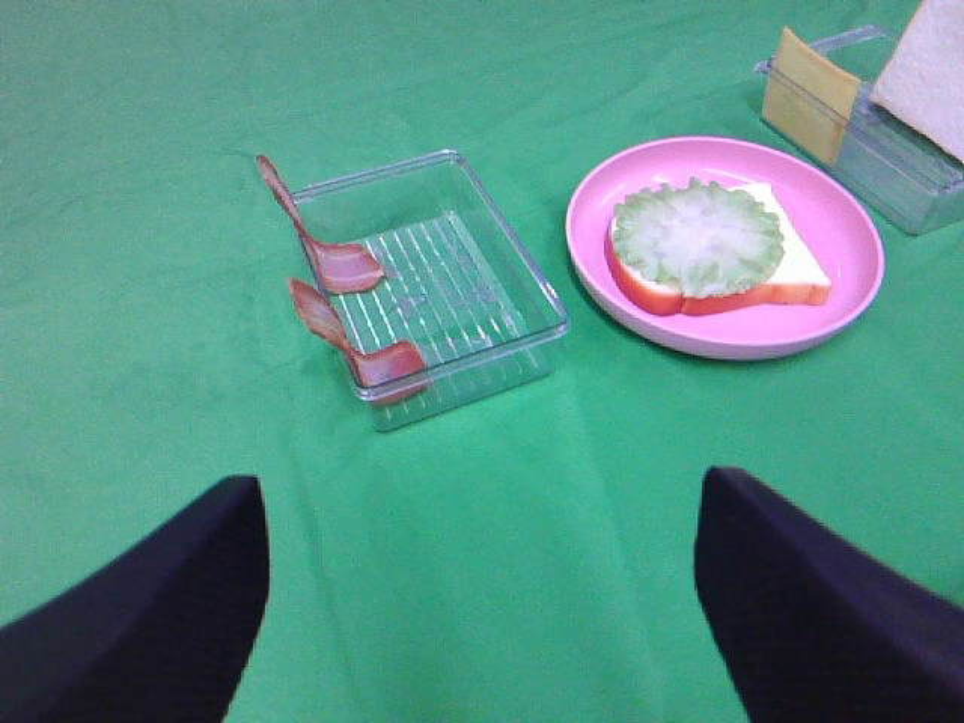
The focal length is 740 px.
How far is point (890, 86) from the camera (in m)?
0.634
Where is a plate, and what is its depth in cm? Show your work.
Location: (838, 232)
Edges: (568, 210), (878, 287)
Apparent span = √((878 - 568)² + (287 - 210)²) = 319 px
Real span ≈ 20.7 cm
Distance = focal length × real span / apparent span = 740 × 20.7 / 319 = 48.0 cm
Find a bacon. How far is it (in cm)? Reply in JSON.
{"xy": [347, 267], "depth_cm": 53.5}
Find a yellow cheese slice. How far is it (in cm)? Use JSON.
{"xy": [811, 116], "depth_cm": 59.9}
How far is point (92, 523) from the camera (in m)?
0.413
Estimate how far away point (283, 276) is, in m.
0.538
